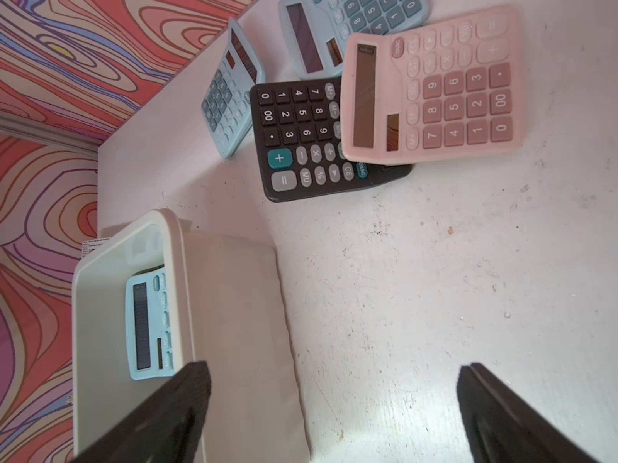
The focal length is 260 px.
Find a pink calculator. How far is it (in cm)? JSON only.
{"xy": [432, 84], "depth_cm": 23.6}
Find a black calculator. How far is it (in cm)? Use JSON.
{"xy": [306, 168], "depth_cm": 25.7}
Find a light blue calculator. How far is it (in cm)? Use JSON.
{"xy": [146, 301], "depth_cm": 32.8}
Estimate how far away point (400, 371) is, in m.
0.253
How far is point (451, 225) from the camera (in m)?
0.240
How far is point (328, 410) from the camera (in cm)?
28.9
